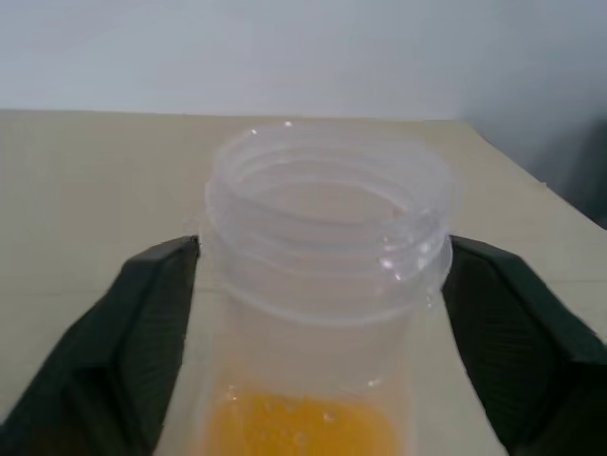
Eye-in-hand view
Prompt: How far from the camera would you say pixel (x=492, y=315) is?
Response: 2.9 inches.

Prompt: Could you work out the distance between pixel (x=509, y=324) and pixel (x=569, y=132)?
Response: 35.5 inches.

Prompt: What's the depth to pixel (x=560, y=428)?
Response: 2.4 inches.

